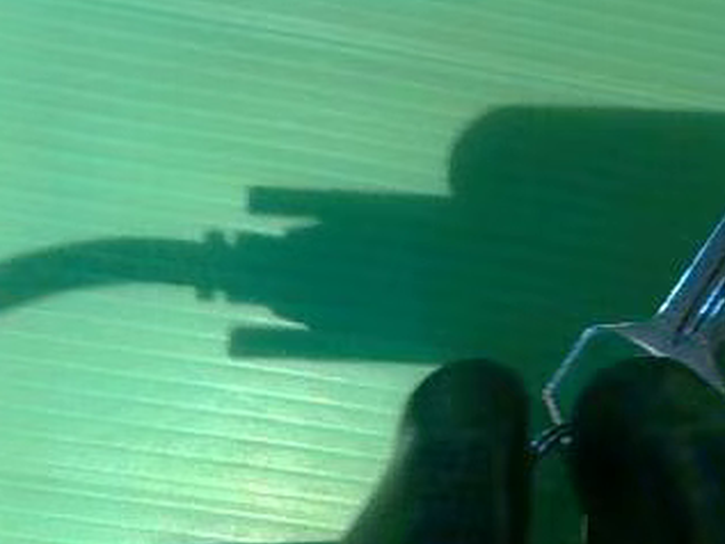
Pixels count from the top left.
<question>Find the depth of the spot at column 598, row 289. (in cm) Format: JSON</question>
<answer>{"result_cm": 11.8}</answer>
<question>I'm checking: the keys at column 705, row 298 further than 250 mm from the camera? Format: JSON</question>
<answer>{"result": false}</answer>
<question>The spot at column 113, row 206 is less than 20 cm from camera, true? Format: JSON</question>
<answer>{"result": true}</answer>
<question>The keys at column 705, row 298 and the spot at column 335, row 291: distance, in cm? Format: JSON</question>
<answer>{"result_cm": 4.8}</answer>
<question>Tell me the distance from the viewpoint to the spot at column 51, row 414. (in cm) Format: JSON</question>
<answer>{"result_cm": 11.7}</answer>
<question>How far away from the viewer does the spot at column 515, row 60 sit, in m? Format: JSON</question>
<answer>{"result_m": 0.125}</answer>
